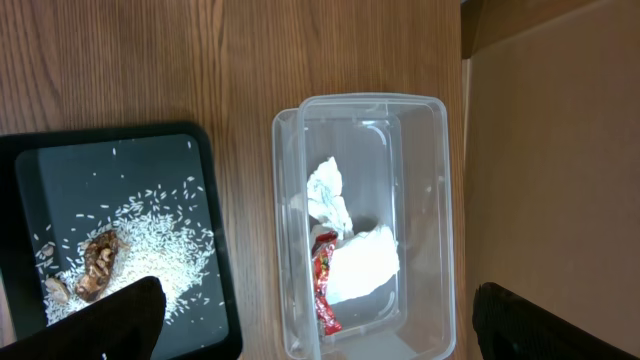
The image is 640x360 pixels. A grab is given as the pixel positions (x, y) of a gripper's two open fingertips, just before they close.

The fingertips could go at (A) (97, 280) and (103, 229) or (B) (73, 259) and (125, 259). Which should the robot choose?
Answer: B

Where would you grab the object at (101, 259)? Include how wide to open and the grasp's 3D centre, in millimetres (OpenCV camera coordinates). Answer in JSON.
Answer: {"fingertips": [[69, 266], [126, 270]], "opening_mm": 50, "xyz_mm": [-228, 90, 329]}

